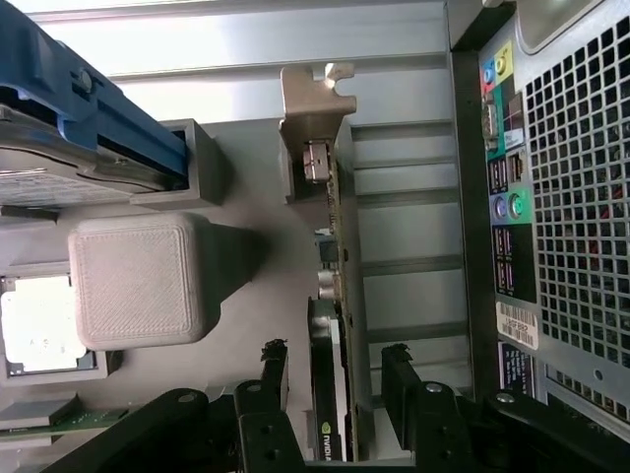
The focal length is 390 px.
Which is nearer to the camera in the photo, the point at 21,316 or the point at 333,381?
the point at 333,381

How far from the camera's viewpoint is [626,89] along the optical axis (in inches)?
4.69

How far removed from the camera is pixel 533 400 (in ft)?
0.331

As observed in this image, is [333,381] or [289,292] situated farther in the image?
[289,292]

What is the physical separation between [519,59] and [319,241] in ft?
0.404

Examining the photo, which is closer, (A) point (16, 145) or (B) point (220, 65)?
(A) point (16, 145)

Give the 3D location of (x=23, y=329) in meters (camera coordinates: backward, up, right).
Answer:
(-0.201, -0.046, -0.153)

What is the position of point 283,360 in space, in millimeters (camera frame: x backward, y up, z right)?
(-133, -41, -10)

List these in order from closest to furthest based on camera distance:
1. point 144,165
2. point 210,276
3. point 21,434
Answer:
1. point 210,276
2. point 144,165
3. point 21,434

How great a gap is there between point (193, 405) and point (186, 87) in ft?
0.613

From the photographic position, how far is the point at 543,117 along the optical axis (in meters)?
0.158

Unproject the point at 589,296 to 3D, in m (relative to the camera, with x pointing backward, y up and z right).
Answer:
(-0.141, -0.020, 0.101)

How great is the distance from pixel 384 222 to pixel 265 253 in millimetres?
72

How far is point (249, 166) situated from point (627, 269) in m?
0.176

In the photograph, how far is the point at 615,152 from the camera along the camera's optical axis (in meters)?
0.126

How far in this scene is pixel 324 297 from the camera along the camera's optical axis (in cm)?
15.5

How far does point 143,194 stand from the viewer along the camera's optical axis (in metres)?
0.177

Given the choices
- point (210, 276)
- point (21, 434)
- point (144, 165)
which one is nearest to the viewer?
point (210, 276)

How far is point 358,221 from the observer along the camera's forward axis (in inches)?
8.95

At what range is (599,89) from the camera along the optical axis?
0.131 m

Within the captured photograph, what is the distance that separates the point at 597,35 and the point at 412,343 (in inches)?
6.56

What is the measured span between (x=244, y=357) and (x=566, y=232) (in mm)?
171

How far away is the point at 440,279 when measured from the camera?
227 mm
